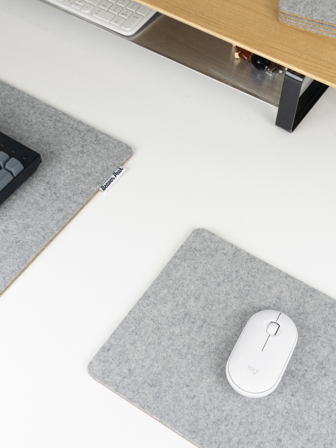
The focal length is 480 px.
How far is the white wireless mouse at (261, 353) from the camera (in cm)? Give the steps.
Opposite edges: (283, 312), (243, 395)
Actual span: about 9.1 cm
Span in pixels = sqrt((283 - 243)^2 + (395 - 312)^2) = 92 px
Depth = focal length * actual span / span in pixels = 480 * 9.1 / 92 = 47.5 cm
